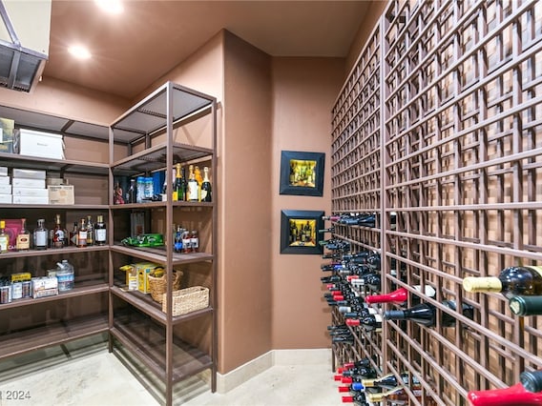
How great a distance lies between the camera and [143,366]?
7.04 feet

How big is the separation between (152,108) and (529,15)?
2.22 m

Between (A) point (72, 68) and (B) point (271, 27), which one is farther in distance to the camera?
(A) point (72, 68)

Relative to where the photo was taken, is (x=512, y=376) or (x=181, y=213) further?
(x=181, y=213)

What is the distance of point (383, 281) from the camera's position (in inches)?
42.0

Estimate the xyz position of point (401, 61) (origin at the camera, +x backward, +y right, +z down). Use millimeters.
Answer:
(-928, 482, -523)

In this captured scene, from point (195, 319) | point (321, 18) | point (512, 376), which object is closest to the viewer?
point (512, 376)

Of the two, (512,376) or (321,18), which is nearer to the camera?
(512,376)

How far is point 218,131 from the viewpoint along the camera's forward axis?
1922 mm

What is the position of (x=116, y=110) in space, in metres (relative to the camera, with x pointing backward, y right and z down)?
(-2.93, -1.71, -1.03)

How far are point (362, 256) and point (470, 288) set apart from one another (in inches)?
34.0

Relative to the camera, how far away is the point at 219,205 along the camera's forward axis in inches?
74.9

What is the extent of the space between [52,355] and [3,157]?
5.66 feet

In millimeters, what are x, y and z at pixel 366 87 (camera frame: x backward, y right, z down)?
(-1338, 509, -613)

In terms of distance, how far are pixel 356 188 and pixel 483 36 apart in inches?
40.5

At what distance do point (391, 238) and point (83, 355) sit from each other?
2830 mm

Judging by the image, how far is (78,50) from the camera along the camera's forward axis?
2168 millimetres

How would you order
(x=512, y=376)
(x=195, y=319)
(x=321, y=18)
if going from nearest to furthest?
(x=512, y=376) < (x=321, y=18) < (x=195, y=319)

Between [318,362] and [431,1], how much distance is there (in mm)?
2379

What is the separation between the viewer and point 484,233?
570 millimetres

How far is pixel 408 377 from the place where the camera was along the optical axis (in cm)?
87

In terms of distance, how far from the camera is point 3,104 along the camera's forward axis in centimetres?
200

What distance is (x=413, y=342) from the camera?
2.72ft
